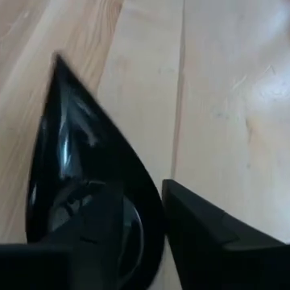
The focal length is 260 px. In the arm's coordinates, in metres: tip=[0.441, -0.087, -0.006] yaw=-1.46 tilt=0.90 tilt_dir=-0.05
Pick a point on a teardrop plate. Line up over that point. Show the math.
Teardrop plate: pixel (75, 174)
Going straight down, the gripper lands at: (142, 195)
Error right in the picture: about -0.029 m
Error up in the picture: about 0.003 m
Picture right, in the arm's axes = (cos(yaw), sin(yaw)) = (cos(-1.46), sin(-1.46)) = (0.111, -0.994)
Picture up, in the arm's axes = (-sin(yaw), cos(yaw)) = (0.994, 0.111)
Move = error right * picture right + error up * picture up = -0.029 * (0.111, -0.994) + 0.003 * (0.994, 0.111) = (0.000, 0.029) m
Goal = tip + move = (0.441, -0.087) + (0.000, 0.029) = (0.441, -0.058) m
Distance to move = sqrt(0.000^2 + 0.029^2) = 0.029 m
Already lined up (within 0.02 m)? 0.029 >= 0.02, so no
